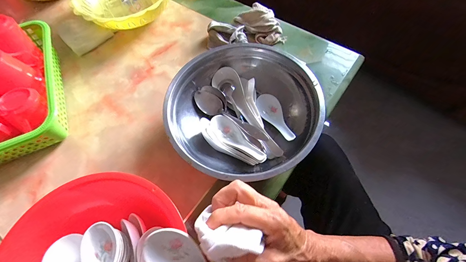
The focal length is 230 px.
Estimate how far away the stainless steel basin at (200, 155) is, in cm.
41.2
